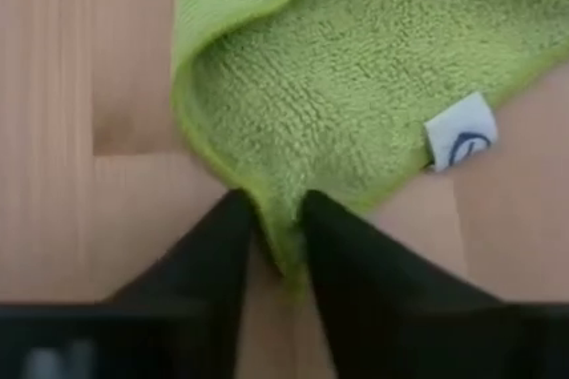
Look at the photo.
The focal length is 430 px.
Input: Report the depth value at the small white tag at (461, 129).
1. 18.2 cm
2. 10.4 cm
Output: 2.
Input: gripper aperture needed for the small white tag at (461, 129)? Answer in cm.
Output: 1.2 cm
